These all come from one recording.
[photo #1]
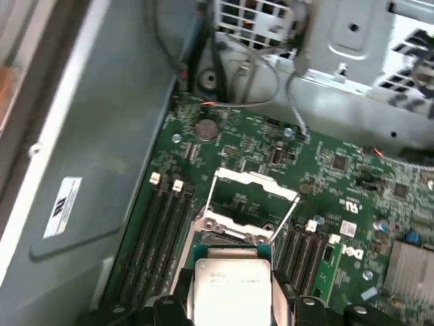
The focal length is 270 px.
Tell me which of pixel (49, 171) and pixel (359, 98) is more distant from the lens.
Pixel (359, 98).
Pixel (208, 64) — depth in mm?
268 mm.
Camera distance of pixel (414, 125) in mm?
257 mm.
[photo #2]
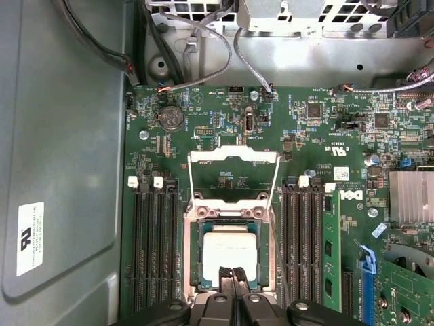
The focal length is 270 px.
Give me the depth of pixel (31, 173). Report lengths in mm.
120 mm.
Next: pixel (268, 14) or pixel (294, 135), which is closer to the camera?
Pixel (268, 14).
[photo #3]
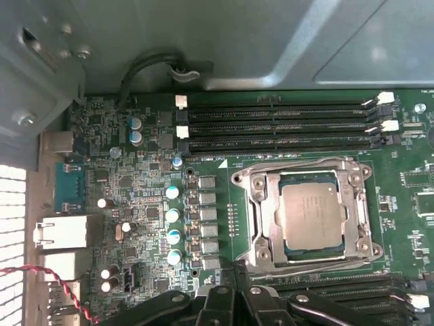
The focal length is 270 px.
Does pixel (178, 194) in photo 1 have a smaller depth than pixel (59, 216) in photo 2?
No.
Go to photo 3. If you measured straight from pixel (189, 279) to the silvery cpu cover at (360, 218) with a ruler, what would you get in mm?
123 mm.
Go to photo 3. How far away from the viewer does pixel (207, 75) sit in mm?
181 mm.
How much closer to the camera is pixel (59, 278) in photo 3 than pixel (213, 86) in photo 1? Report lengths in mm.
118 mm.
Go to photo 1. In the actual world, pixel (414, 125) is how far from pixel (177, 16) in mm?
240 mm.
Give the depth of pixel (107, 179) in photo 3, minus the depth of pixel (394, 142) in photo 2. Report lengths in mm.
-51 mm.
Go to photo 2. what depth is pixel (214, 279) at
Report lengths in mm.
214 mm.
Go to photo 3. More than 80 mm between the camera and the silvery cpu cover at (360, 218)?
Yes.
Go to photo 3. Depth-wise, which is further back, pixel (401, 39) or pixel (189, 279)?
Pixel (189, 279).
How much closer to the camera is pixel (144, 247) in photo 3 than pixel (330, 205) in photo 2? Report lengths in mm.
30 mm.
